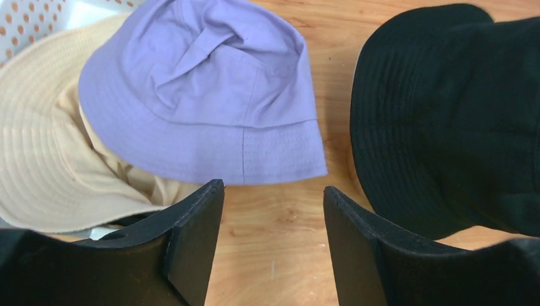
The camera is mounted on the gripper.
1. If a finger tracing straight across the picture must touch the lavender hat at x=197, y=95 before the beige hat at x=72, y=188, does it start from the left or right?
right
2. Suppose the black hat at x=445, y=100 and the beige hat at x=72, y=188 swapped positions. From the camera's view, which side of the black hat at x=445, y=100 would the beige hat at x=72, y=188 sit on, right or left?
right
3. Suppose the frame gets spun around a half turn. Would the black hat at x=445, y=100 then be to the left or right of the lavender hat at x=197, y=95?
left
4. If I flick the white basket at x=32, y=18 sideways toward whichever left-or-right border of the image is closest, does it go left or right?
left
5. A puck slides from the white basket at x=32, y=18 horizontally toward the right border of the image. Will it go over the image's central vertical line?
yes
